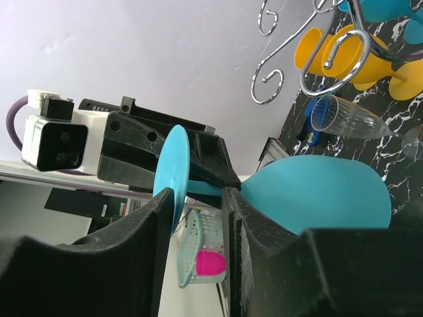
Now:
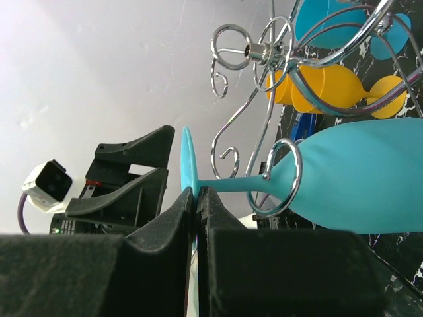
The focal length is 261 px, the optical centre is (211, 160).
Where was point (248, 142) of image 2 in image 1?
[260, 115]
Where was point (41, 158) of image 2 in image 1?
[59, 88]
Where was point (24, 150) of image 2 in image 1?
[43, 76]
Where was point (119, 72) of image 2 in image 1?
[151, 17]
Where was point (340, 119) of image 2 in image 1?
[357, 100]
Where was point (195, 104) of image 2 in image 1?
[218, 65]
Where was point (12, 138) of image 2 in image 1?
[34, 62]
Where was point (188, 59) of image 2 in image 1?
[220, 18]
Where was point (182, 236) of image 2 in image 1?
on the gripper
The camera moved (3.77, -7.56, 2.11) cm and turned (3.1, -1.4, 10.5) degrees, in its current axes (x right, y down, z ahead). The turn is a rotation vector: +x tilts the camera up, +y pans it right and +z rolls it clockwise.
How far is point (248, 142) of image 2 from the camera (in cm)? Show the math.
Same point in image 1: (260, 115)
Lens distortion: small
Corrected for the turn = (260, 115) rotated by (-3.1, 1.4, -10.5) degrees = (258, 120)
Parallax in y = 120 - 142 = -22 px
Pixels from centre = 120 - 160 = -40 px
Depth = (focal length * move down - pixels from centre * move ahead) / parallax = (261 * (-7.56) - (-40) * 2.11) / (-22) = (-1973.16 - (-84.4)) / (-22) = -1888.76 / (-22) = 85.9 cm
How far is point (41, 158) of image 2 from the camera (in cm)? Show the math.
Same point in image 1: (59, 88)
Lens distortion: small
Corrected for the turn = (59, 88) rotated by (-3.1, 1.4, -10.5) degrees = (60, 131)
Parallax in y = 131 - 158 = -27 px
Pixels from centre = 131 - 160 = -29 px
Depth = (focal length * move down - pixels from centre * move ahead) / parallax = (261 * (-7.56) - (-29) * 2.11) / (-27) = (-1973.16 - (-61.19)) / (-27) = -1911.97 / (-27) = 70.8 cm
